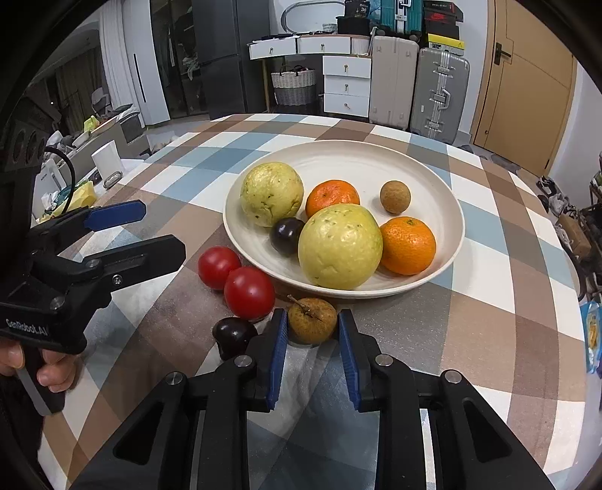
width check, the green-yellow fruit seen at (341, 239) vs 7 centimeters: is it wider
No
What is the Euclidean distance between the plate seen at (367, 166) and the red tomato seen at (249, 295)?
distance from the plate seen at (367, 166) to the red tomato seen at (249, 295) is roughly 19.2 centimeters
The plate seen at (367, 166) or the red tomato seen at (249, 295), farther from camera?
Of the pair the plate seen at (367, 166) and the red tomato seen at (249, 295), the one farther out is the plate.
